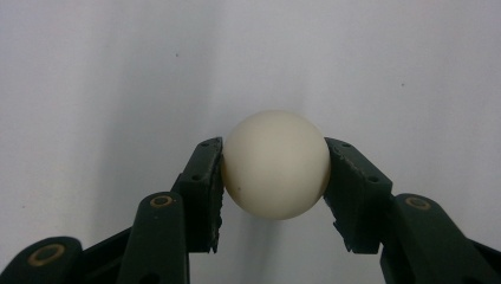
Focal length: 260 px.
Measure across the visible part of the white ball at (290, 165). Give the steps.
Real size ~ 3.3 cm
Endpoints: (222, 165), (329, 165)
Size in pixels = 329 - 222 = 107 px
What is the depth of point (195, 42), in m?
0.147
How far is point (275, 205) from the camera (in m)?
0.073
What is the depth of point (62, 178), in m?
0.154
